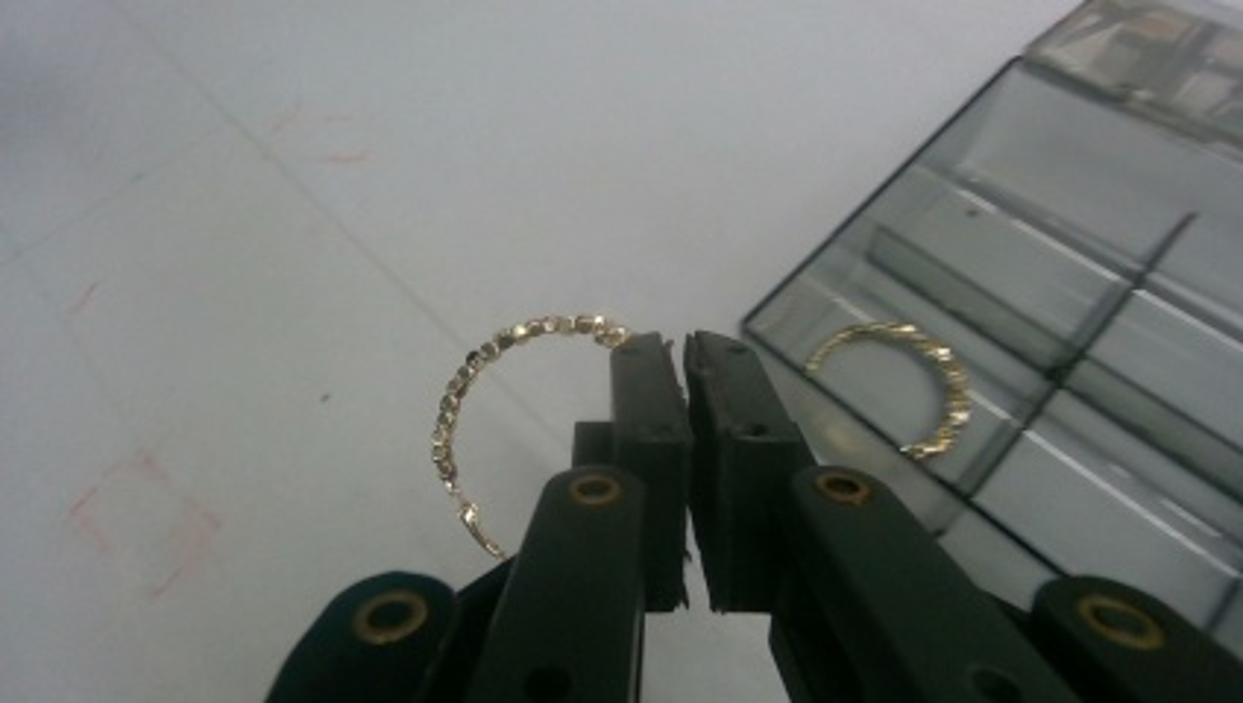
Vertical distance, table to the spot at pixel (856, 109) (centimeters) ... 0.0
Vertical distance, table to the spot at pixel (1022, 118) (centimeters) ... 1.6
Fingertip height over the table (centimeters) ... 6.9
